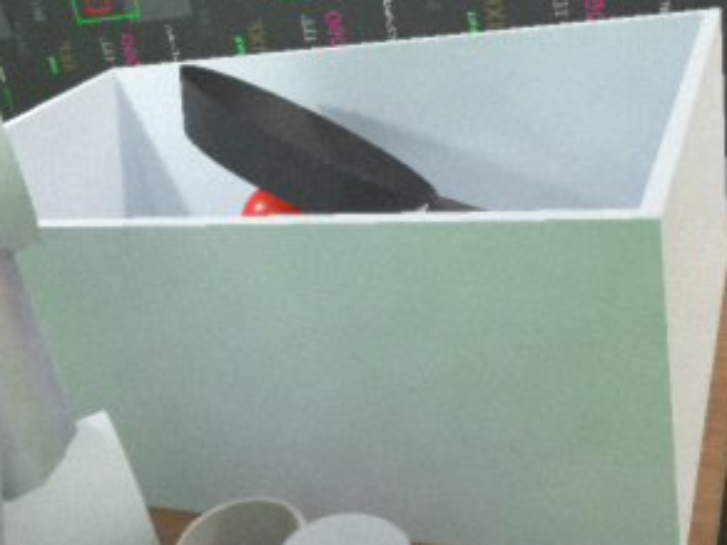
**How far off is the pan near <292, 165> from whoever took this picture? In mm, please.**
716mm

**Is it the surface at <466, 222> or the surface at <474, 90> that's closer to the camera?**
the surface at <466, 222>

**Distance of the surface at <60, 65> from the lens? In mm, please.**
1426mm

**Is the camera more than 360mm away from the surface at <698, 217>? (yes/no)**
yes

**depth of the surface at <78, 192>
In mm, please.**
963mm

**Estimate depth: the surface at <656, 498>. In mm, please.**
533mm

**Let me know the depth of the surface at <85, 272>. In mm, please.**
613mm

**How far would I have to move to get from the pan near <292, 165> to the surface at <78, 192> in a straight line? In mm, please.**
338mm

